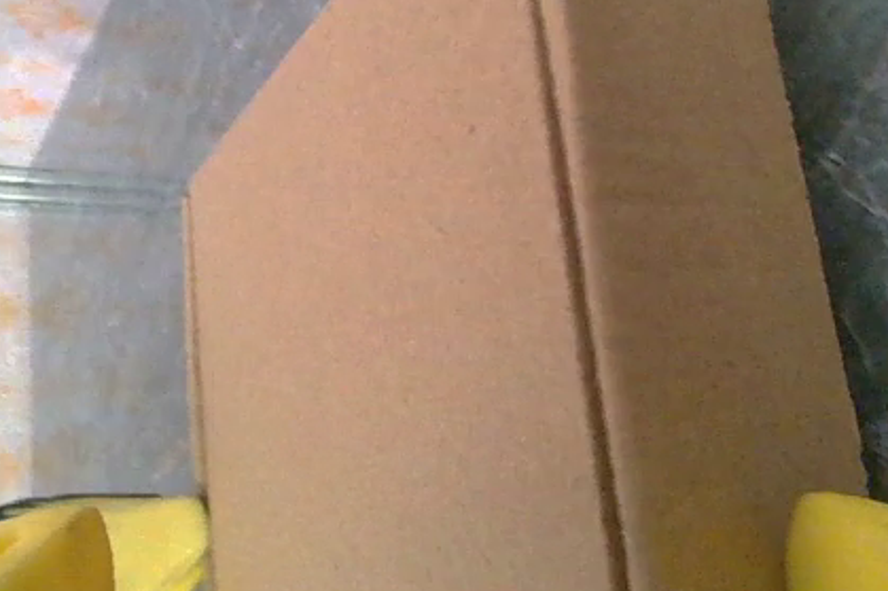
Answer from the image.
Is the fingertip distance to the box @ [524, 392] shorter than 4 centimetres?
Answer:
Yes.
